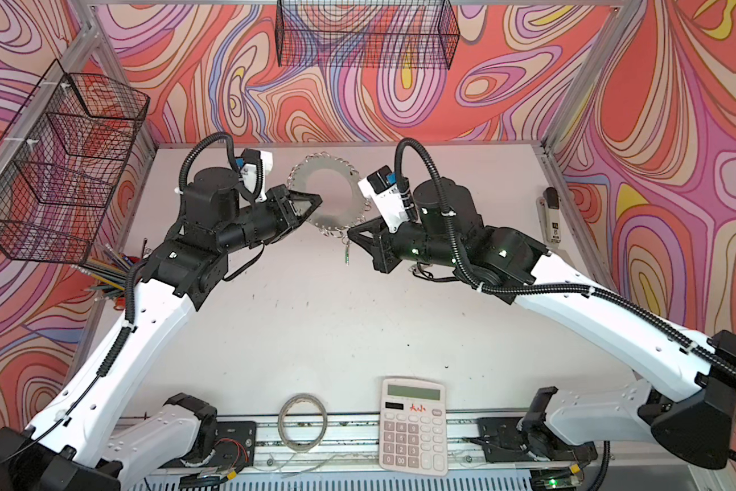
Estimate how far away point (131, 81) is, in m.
1.105
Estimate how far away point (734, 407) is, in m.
0.386
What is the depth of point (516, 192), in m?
1.117
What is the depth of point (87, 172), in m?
0.947
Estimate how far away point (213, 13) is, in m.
0.980
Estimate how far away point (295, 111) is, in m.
1.203
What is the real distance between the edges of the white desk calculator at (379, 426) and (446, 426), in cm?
12.0
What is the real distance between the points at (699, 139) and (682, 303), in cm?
31.3
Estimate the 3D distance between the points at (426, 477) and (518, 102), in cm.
94.8
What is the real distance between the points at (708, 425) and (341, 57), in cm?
95.0
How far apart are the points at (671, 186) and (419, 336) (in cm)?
58.2
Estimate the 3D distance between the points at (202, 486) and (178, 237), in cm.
48.6
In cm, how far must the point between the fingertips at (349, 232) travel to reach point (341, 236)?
1.4
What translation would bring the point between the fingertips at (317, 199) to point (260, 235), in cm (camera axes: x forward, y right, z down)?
-9.0, -8.0, 4.9
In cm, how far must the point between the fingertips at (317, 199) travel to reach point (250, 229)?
14.5
